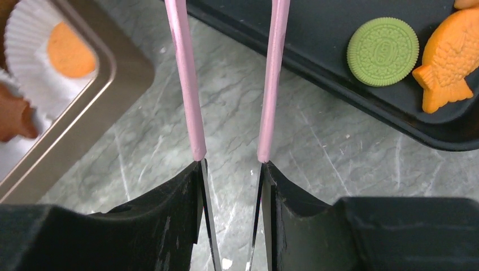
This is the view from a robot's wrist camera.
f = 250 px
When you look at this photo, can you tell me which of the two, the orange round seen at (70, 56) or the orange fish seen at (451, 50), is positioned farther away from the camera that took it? the orange round
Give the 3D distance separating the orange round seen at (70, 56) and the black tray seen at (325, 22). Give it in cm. 18.9 cm
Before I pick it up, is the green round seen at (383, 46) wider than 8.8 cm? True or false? false
